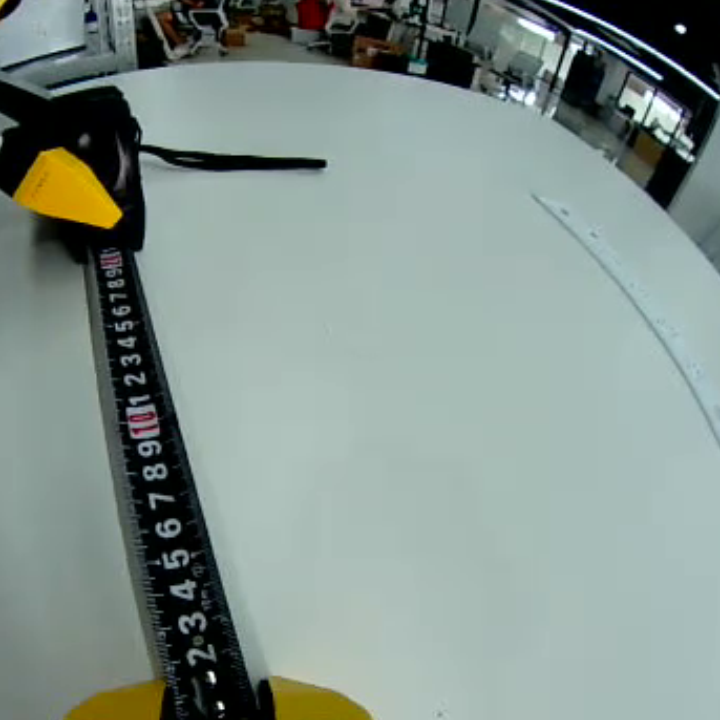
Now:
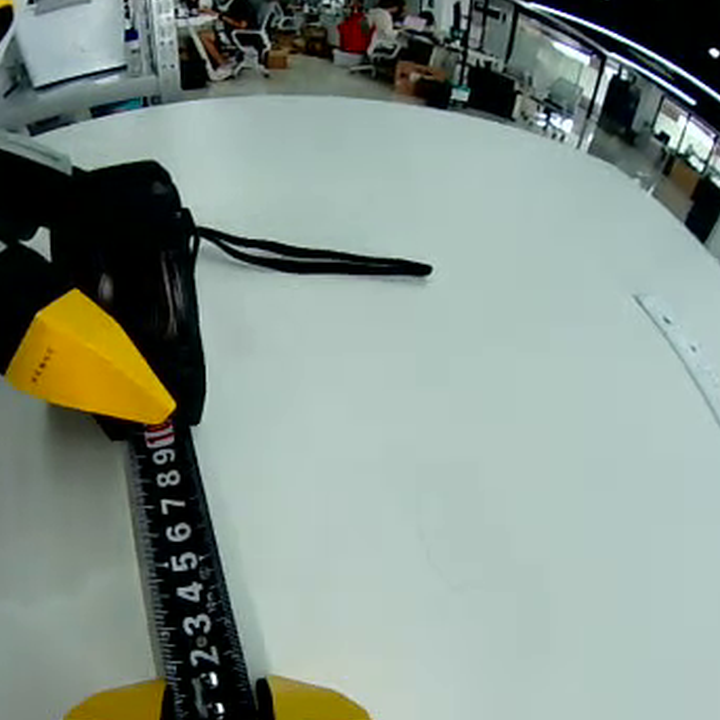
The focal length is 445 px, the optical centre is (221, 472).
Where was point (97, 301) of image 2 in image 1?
[75, 151]
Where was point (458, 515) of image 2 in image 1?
[341, 293]
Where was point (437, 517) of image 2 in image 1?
[324, 293]
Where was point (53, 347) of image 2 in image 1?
[48, 171]
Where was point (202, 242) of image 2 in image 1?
[152, 157]
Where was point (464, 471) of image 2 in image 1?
[347, 271]
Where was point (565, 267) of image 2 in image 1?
[462, 172]
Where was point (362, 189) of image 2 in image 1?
[283, 122]
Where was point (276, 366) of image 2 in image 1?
[202, 218]
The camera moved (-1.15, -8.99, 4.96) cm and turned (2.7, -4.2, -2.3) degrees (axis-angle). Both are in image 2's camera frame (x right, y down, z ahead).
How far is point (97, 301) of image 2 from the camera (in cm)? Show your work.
Match in image 1: (75, 151)
Lens distortion: too large to triangulate
Estimated depth ≈ 12.5 cm
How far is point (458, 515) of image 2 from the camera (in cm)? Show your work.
Match in image 1: (341, 293)
Lens distortion: too large to triangulate
Estimated depth ≈ 14.6 cm
